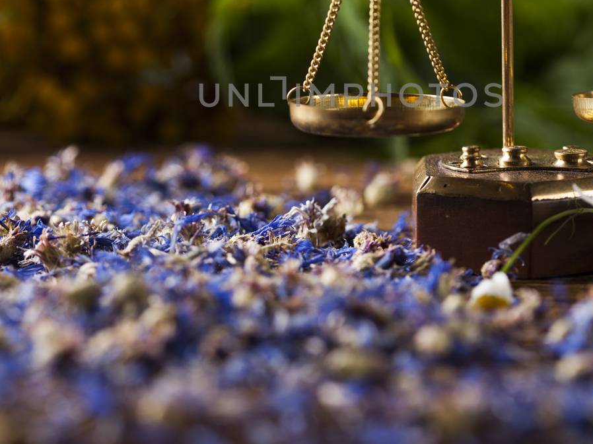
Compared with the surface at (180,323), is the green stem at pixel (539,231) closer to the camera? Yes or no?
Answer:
no
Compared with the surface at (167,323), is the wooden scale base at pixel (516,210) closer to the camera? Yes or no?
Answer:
no
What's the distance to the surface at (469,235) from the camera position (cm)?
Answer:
33.1cm
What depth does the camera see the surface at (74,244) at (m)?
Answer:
0.335m
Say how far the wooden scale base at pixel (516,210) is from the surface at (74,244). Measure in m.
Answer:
0.091m
